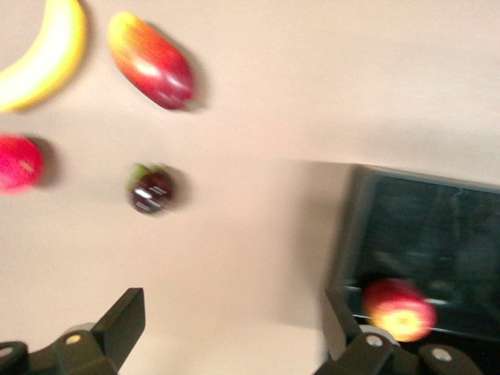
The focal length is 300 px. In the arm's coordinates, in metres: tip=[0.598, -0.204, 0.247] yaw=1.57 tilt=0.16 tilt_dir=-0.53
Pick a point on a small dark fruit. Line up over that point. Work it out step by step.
Small dark fruit: at (151, 191)
Where the gripper would land: (260, 194)
Error right in the picture ≈ -0.129 m
Error up in the picture ≈ 0.017 m
Picture right, in the arm's axes = (cos(yaw), sin(yaw)) = (cos(1.57), sin(1.57)) = (0.001, 1.000)
Picture up, in the arm's axes = (-sin(yaw), cos(yaw)) = (-1.000, 0.001)
Move = error right × picture right + error up × picture up = -0.129 × (0.001, 1.000) + 0.017 × (-1.000, 0.001) = (-0.017, -0.129) m
Goal = tip + move = (0.598, -0.204) + (-0.017, -0.129) = (0.581, -0.333) m
Length of the move = √((-0.017)² + (-0.129)²) = 0.130 m
Lined up before the move (within 0.02 m)? 0.130 ≥ 0.02, so no
